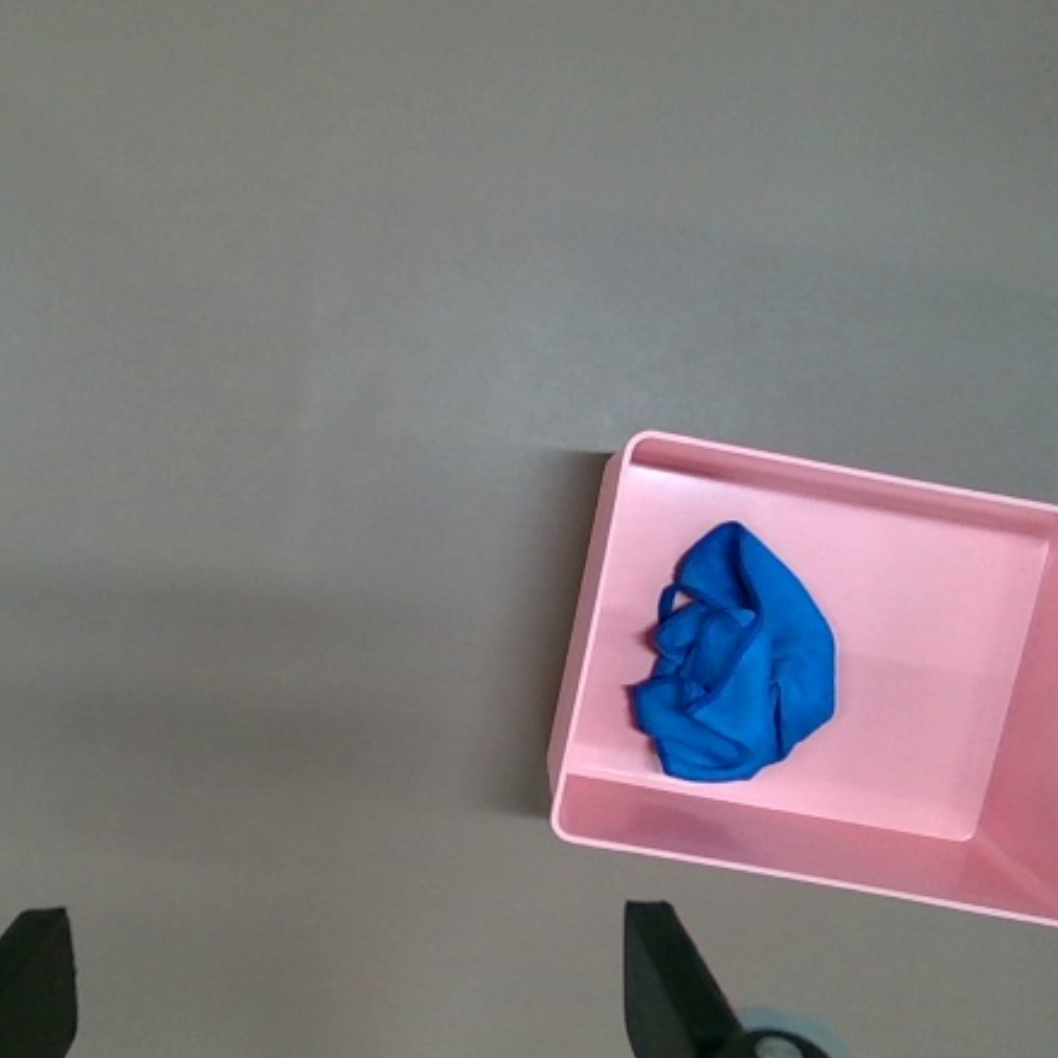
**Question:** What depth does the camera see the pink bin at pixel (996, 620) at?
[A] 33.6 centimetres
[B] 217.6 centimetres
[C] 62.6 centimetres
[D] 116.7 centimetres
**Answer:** C

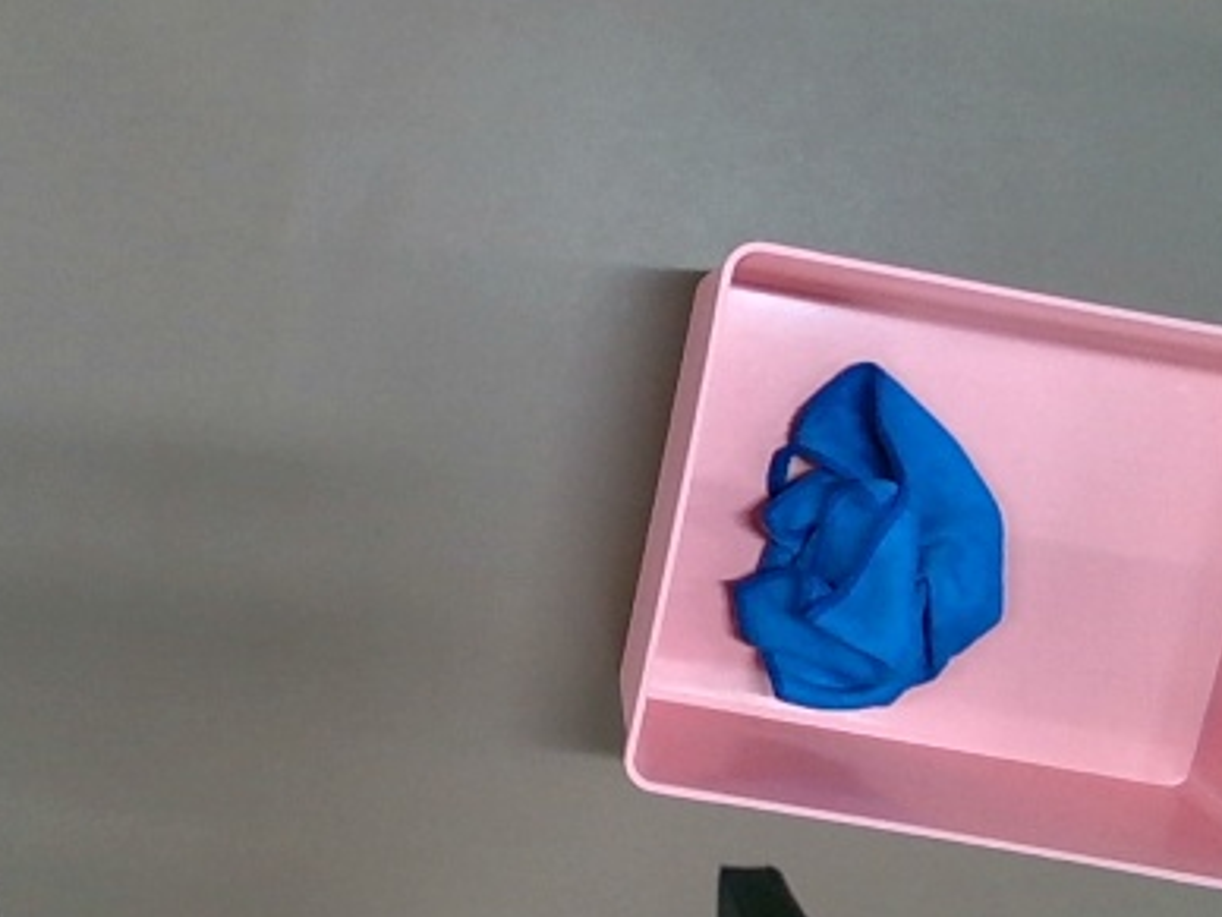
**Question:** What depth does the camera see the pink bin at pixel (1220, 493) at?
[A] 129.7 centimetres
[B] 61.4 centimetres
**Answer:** B

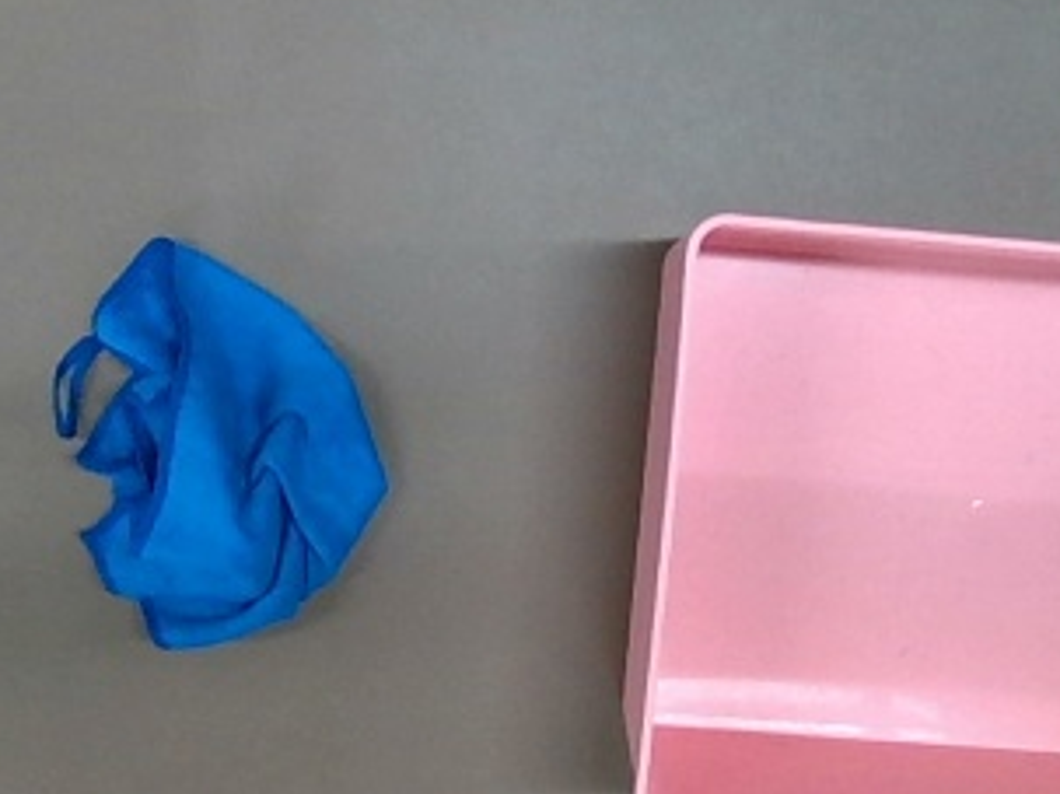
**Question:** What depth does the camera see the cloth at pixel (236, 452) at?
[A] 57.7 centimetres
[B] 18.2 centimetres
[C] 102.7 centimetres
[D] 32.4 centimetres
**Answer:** A

